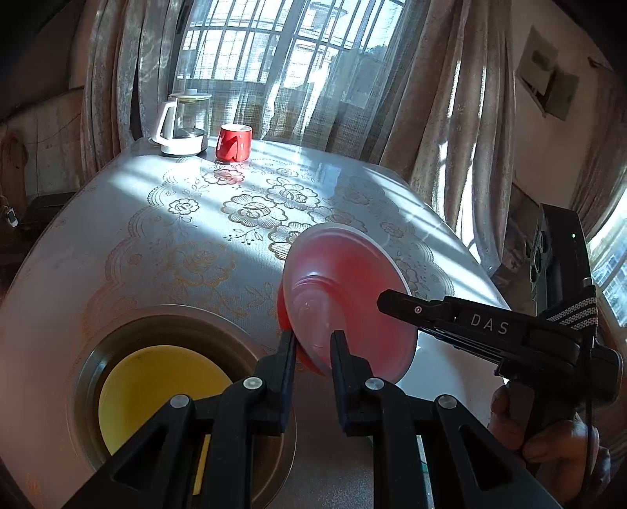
In this photo, of the pink bowl at (345, 298) and the red mug at (234, 143), the more distant one is the red mug.
Out of the yellow bowl at (157, 396) and the round table at (157, 235), the one further from the camera is the round table.
Relative to the camera, the surface at (220, 137) sits at a depth of 49.1 centimeters.
Seen from the camera, the surface at (464, 128) lies further off than the surface at (198, 209) by about 37.6 centimeters.
The distance from the camera to the surface at (136, 277) comes out to 23.8 centimeters.
Of the surface at (252, 293) and the surface at (370, 373), the one with the larger depth is the surface at (252, 293).
The camera sees the surface at (464, 118) at a depth of 71.5 centimeters.
